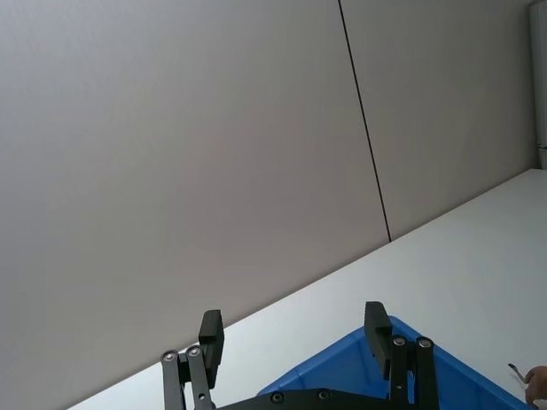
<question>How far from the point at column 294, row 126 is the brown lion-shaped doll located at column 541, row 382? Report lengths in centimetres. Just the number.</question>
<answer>44.3</answer>
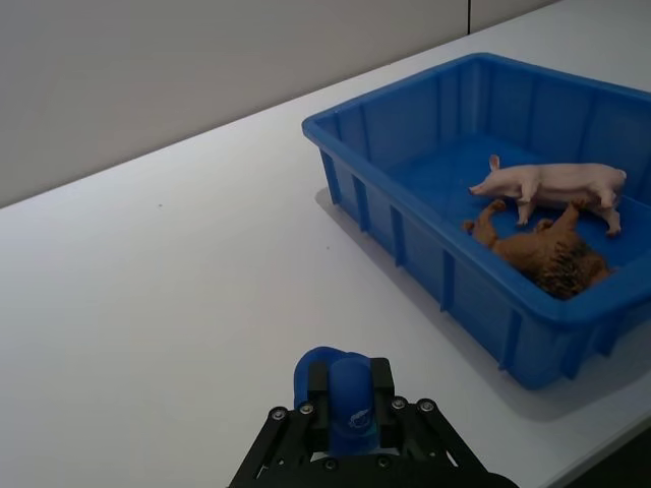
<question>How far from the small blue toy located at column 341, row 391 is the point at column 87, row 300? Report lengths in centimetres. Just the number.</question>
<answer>23.7</answer>
